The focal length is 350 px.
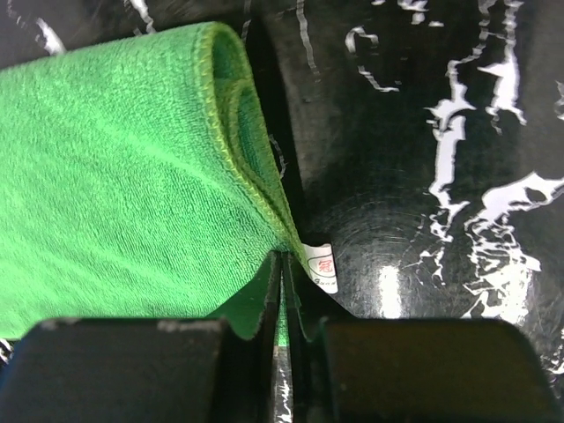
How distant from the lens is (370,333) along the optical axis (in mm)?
38

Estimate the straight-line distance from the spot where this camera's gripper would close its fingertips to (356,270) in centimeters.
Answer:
3.4

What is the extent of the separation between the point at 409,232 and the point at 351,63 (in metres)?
0.07

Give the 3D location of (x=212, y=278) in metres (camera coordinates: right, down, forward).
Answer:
(-0.035, 0.031, 0.168)

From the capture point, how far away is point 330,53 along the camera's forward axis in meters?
0.11

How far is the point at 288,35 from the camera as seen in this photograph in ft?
0.35

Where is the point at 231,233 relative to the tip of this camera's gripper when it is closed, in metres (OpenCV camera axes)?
(-0.022, -0.011, 0.000)

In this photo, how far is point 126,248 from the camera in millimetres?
170

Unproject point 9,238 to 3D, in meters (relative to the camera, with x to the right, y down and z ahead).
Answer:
(-0.152, 0.013, 0.188)

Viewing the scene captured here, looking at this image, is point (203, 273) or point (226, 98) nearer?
point (226, 98)

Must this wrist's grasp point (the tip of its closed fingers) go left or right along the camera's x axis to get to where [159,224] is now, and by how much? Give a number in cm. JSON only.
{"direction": "left", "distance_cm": 5.6}

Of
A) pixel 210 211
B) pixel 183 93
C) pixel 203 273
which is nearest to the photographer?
pixel 183 93

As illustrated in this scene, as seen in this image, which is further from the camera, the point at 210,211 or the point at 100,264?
the point at 100,264

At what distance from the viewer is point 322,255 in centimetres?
15.3

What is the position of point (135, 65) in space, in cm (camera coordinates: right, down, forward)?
(-4.9, -4.9, 11.2)

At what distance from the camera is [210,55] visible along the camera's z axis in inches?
4.09

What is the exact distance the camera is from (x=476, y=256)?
136 millimetres

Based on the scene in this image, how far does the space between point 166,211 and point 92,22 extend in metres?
0.07

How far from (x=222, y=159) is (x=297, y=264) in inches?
1.86

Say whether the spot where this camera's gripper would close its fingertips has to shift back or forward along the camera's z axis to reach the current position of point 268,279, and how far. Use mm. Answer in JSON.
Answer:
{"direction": "back", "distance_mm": 39}

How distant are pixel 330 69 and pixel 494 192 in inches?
2.83

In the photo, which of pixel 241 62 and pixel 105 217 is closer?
pixel 241 62

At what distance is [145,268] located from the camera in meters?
0.17

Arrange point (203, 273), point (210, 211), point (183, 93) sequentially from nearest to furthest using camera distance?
point (183, 93)
point (210, 211)
point (203, 273)

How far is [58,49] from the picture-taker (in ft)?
0.42

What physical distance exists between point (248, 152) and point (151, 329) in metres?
0.10

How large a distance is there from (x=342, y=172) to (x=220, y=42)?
6.1 cm
